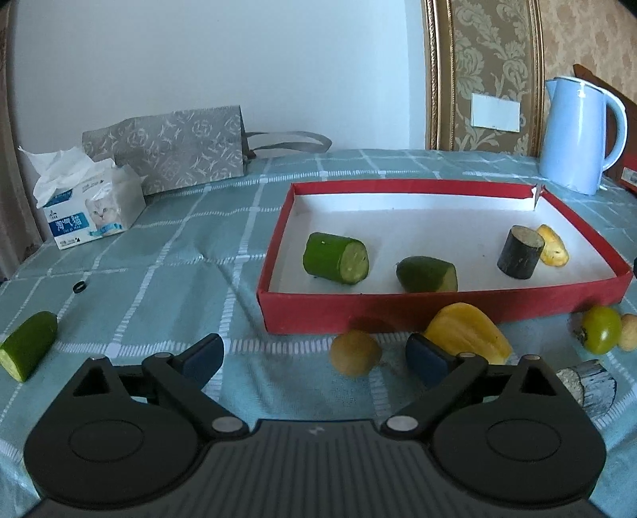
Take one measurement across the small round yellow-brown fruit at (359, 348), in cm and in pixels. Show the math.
Real size ≈ 2.6 cm
Endpoints: (336, 370), (372, 336)
Size in pixels = √((372 - 336)² + (370 - 336)²) = 50 px
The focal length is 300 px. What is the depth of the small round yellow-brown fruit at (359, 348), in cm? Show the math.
Distance = focal length × real size / size in pixels = 300 × 2.6 / 50 = 15.6 cm
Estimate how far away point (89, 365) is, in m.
0.074
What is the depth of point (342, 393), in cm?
14.7
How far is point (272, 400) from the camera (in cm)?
14.4
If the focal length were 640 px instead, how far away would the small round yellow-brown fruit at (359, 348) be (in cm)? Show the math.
Distance = focal length × real size / size in pixels = 640 × 2.6 / 50 = 33.3 cm
